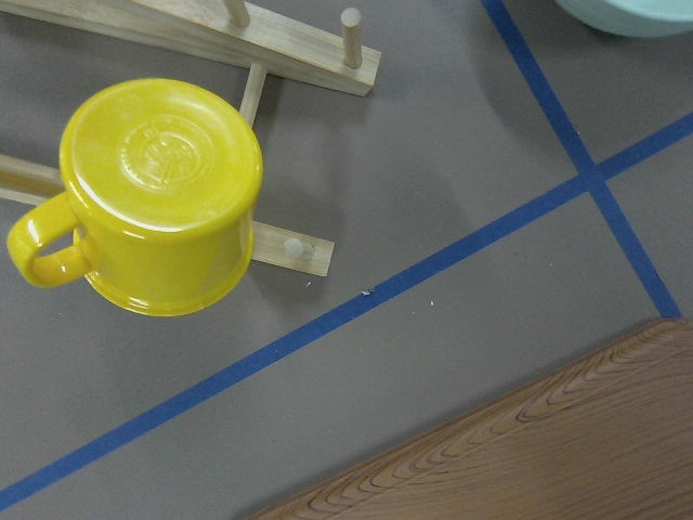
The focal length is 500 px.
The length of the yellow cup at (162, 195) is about 9.3 cm.
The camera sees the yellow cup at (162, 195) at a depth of 16.5 cm.
